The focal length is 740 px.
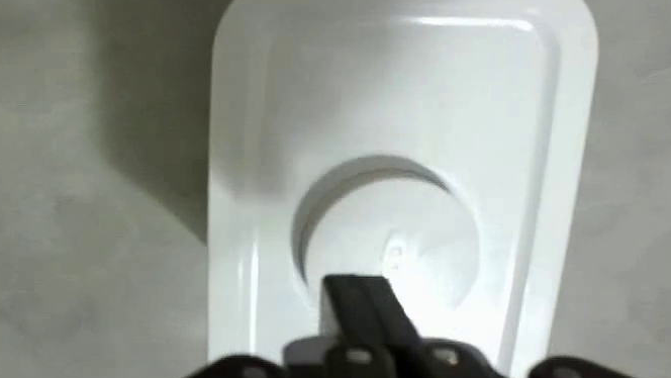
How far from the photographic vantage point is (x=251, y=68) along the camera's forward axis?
206 mm

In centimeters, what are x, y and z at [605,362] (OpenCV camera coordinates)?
(15.1, 9.9, 43.9)

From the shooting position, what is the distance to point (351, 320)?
144 mm

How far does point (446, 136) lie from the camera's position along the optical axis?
218 millimetres

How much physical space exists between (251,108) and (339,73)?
0.026 meters

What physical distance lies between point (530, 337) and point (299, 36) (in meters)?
0.117

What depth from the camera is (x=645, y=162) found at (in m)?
0.406

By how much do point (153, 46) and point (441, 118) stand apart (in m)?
0.186

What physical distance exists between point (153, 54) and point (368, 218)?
0.191 m

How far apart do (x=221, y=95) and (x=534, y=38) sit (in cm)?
8.6

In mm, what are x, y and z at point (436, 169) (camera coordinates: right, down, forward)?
(28, -5, 220)

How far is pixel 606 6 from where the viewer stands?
38.1cm

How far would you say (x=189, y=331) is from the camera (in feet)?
1.304

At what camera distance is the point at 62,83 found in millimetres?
351

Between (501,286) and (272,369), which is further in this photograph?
(501,286)

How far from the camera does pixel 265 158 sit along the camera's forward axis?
0.214 metres

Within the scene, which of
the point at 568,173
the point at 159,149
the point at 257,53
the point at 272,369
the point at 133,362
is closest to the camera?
the point at 272,369

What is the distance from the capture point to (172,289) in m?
0.389

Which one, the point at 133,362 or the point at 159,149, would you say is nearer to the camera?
the point at 159,149

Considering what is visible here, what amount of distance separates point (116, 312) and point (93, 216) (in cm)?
5.6

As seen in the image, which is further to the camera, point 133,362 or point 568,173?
point 133,362

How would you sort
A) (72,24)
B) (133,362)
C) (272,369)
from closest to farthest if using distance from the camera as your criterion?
(272,369) → (72,24) → (133,362)

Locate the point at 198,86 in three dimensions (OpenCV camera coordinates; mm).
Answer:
(-67, -50, 362)
